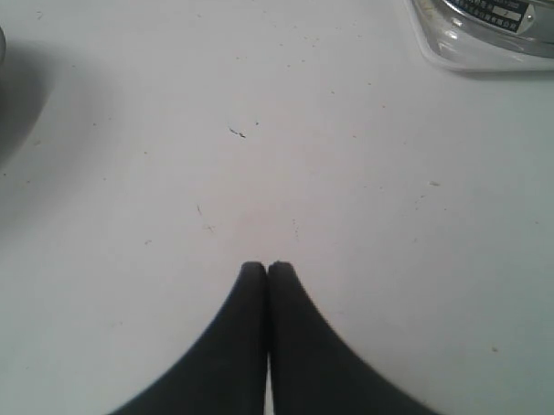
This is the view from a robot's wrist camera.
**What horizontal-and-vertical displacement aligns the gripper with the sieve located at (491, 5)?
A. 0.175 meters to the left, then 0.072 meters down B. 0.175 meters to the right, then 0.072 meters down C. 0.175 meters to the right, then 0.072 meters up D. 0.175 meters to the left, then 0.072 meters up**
C

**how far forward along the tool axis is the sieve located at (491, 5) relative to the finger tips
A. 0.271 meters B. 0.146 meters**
A

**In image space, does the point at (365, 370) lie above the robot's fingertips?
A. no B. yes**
A

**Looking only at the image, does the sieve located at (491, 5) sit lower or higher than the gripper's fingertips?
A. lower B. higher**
B

